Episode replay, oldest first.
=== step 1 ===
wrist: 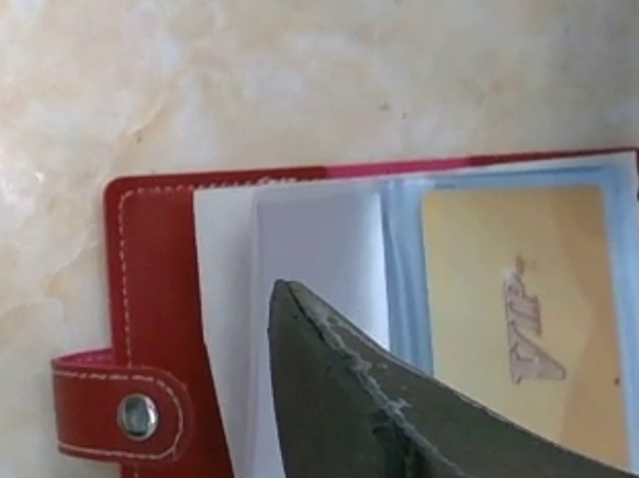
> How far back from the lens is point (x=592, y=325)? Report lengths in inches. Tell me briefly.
10.1 inches, roughly.
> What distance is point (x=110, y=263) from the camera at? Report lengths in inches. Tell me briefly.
The depth is 8.6 inches.
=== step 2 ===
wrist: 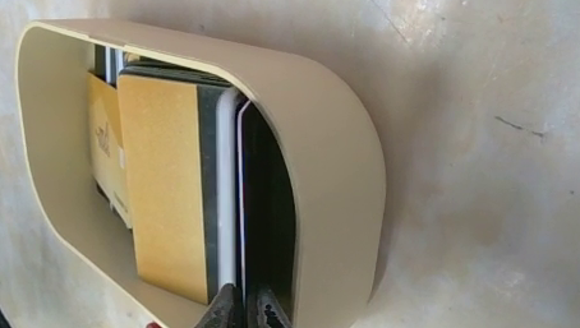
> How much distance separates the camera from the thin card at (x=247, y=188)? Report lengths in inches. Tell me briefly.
Approximately 5.7 inches.
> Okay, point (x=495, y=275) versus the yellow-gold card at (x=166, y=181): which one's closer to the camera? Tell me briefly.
Point (x=495, y=275) is closer.
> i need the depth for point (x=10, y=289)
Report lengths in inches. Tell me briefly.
20.5 inches or so.
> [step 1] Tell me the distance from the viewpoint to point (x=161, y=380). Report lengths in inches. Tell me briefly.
The depth is 7.4 inches.
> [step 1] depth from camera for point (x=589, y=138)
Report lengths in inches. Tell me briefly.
Somewhere near 10.7 inches.
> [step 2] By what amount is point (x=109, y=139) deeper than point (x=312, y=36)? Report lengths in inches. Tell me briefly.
It's 2.4 inches farther away.
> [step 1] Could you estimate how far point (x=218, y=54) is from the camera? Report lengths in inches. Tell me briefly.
That's 9.1 inches.
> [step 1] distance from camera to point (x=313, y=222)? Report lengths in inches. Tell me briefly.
Roughly 8.6 inches from the viewpoint.
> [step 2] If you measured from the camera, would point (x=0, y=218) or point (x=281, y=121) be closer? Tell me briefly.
Looks like point (x=281, y=121).
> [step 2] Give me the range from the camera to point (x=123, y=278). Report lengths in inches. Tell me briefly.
Its depth is about 8.9 inches.
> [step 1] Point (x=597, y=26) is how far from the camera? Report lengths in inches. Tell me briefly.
It's about 10.8 inches away.
